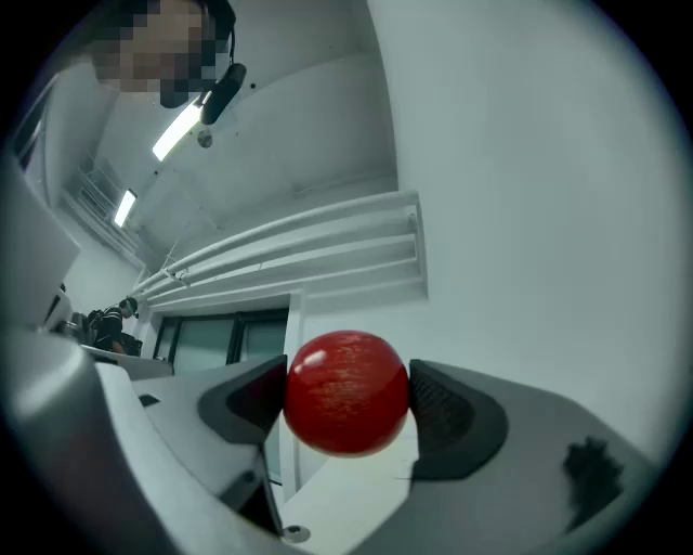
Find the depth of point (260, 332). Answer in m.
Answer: Looks like 1.531 m.
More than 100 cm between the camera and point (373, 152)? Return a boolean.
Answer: True
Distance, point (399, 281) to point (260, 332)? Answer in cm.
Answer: approx 144.1 cm
